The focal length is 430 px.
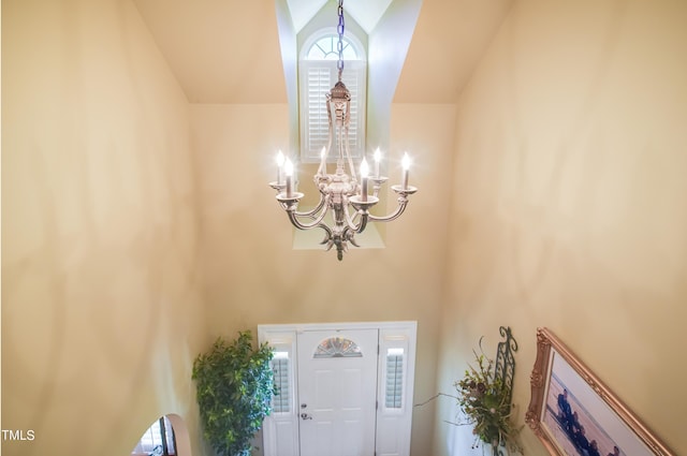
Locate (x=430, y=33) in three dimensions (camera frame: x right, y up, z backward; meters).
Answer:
(0.62, 1.38, -3.08)

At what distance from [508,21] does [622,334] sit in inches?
80.8

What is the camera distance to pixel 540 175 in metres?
2.48

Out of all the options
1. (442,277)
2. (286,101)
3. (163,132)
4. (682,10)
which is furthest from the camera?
(442,277)

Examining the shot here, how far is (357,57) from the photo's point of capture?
449cm

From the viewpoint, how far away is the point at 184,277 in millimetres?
3477

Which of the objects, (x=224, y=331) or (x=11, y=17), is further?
(x=224, y=331)

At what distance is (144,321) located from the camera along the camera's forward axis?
272cm

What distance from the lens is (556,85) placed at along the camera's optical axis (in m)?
2.31

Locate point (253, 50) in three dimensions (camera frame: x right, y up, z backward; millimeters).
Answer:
(-640, 1265, -3098)

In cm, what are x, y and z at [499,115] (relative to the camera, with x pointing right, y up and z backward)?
(108, 78, -299)

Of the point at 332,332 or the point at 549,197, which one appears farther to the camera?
the point at 332,332

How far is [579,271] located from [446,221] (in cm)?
196

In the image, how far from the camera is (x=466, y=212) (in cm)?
363

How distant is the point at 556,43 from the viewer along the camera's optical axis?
90.7 inches

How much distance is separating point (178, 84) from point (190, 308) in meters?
1.81

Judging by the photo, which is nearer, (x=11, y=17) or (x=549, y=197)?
(x=11, y=17)

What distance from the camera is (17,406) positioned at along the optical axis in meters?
1.67

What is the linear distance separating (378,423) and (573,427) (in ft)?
9.43

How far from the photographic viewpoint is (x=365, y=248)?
4.17 m

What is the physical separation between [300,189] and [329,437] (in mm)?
2740

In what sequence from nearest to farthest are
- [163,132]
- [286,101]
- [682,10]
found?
[682,10] → [163,132] → [286,101]

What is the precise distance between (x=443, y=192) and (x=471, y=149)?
22.6 inches
